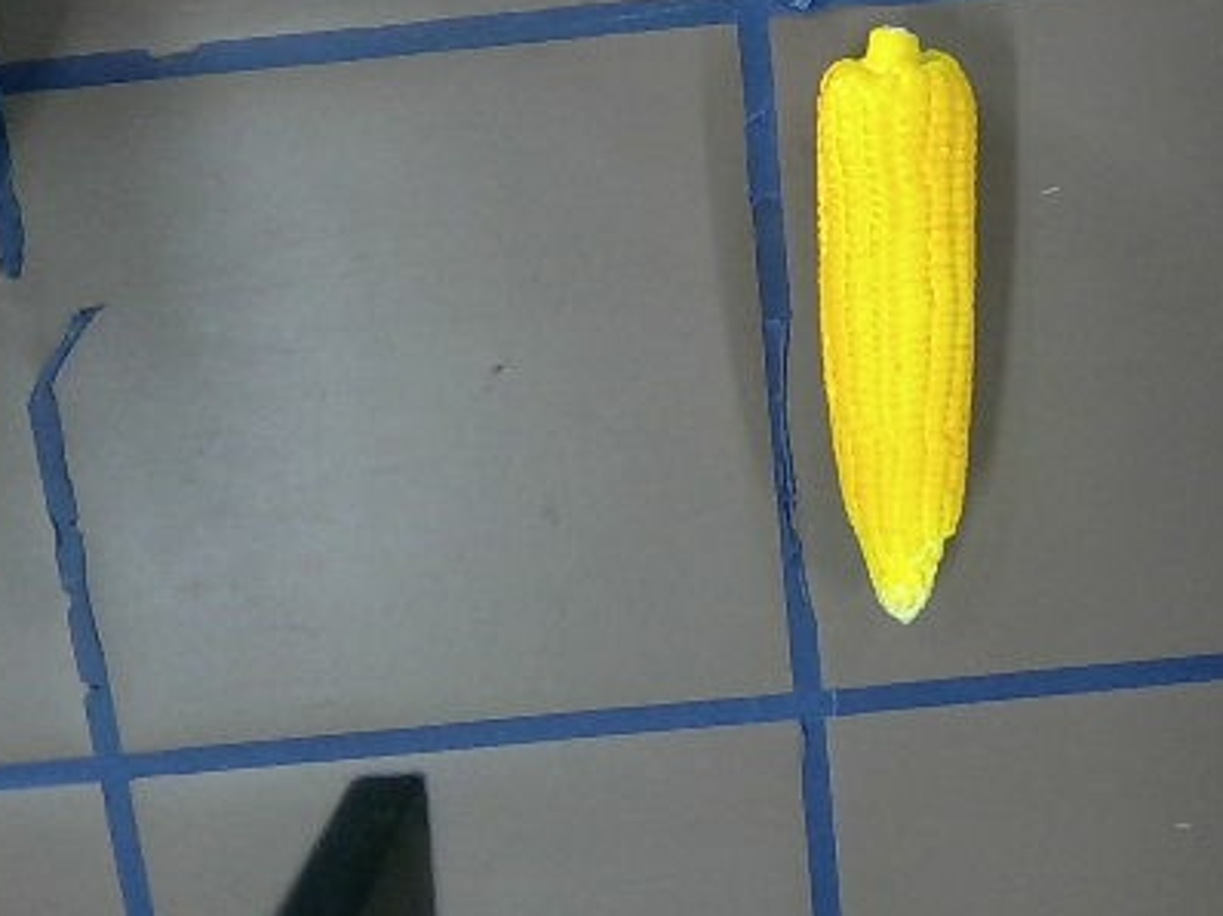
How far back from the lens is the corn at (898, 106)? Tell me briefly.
From where the picture was taken, the corn at (898, 106) is about 41 centimetres away.
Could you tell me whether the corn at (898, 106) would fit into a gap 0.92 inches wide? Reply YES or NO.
NO.
